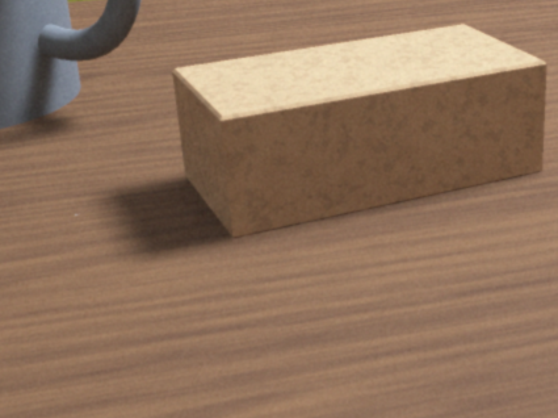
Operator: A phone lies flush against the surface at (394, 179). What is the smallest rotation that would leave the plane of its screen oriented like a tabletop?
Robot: 90 deg
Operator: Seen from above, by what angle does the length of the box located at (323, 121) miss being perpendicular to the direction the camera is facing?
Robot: 19 deg
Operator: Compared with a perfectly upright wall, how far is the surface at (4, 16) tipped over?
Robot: 1 deg
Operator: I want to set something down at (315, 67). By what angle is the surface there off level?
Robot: 0 deg
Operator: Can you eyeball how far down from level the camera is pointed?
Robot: 24 deg
